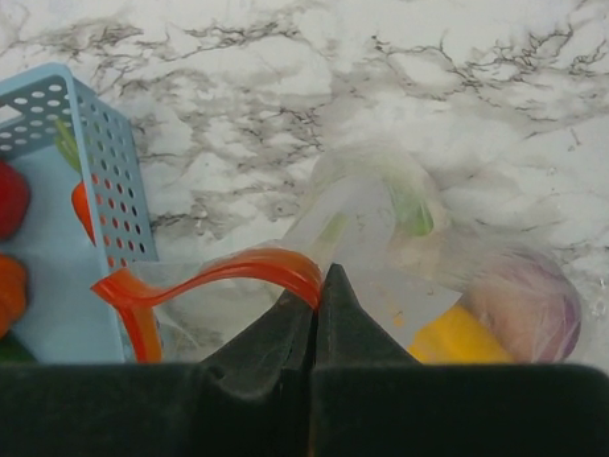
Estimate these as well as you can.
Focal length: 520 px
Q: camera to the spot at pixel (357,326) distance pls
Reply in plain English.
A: The spot at pixel (357,326) sits 3.8 inches from the camera.
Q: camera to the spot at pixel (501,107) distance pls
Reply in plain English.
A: The spot at pixel (501,107) sits 14.5 inches from the camera.
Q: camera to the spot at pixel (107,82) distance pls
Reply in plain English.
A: The spot at pixel (107,82) sits 18.1 inches from the camera.
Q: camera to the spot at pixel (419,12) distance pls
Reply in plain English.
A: The spot at pixel (419,12) sits 15.5 inches from the camera.
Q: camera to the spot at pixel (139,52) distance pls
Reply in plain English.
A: The spot at pixel (139,52) sits 17.9 inches from the camera.
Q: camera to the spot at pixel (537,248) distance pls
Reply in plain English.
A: The spot at pixel (537,248) sits 13.7 inches from the camera.
